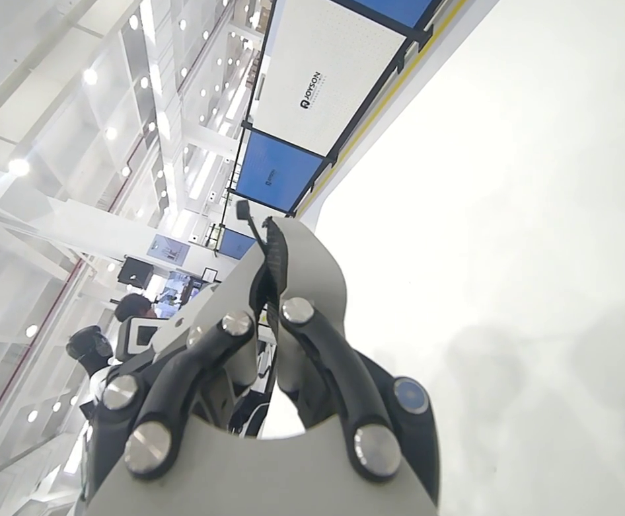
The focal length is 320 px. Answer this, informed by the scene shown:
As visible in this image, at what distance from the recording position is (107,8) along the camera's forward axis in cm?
510.2

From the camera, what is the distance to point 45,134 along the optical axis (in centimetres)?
481.1

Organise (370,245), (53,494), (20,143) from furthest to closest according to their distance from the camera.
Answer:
(53,494)
(20,143)
(370,245)

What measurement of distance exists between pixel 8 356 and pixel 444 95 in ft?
29.595

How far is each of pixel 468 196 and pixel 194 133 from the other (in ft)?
27.856

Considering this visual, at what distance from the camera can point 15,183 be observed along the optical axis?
4.076 metres

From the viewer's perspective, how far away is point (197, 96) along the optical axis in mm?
7352

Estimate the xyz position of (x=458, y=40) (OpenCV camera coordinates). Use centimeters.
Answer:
(77.1, -116.8, 164.3)

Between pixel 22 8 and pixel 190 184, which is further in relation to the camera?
pixel 190 184

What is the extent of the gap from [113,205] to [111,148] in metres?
1.370

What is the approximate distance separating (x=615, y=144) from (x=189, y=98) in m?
8.894

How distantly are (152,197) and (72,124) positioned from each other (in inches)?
98.71

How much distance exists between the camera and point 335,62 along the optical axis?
7.581ft

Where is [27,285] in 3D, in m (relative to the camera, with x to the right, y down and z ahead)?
(-6.095, 0.585, 5.577)

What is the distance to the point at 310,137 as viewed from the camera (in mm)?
2978

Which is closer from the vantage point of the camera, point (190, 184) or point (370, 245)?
point (370, 245)

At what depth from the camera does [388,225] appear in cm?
40.1

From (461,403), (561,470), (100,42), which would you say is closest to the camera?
(561,470)

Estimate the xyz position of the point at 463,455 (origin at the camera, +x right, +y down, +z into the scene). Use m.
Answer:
(0.094, 0.124, 0.210)

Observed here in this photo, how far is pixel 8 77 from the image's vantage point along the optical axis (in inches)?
164.62

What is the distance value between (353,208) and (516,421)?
391mm

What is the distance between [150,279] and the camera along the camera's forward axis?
5.398m
